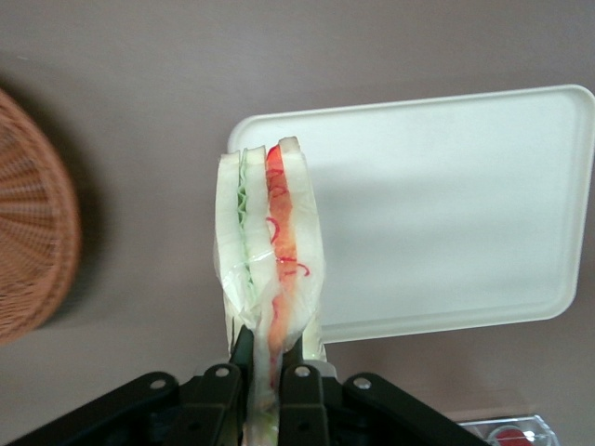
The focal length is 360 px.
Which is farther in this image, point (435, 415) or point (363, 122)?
point (363, 122)

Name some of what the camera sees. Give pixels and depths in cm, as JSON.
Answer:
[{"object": "wrapped sandwich", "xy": [268, 250], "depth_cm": 16.6}]

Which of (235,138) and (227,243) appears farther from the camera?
(235,138)

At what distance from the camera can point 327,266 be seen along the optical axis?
412mm

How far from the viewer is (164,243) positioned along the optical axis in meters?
0.401

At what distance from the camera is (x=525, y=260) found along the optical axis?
16.43 inches

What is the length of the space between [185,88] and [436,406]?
0.490m

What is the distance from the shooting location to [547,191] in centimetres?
39.5

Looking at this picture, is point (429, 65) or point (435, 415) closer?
point (435, 415)

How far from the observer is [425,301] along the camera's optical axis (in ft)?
1.405

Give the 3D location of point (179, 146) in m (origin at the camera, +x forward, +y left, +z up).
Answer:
(0.372, 0.124, 0.085)

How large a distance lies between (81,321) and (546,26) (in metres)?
0.591

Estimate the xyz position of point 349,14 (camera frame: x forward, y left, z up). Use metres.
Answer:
(0.344, -0.047, 0.205)

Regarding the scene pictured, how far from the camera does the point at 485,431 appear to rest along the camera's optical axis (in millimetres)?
478

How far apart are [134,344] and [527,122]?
1.670 ft

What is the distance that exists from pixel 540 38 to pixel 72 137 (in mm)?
478

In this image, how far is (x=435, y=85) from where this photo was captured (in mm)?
363

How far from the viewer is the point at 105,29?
13.41 inches
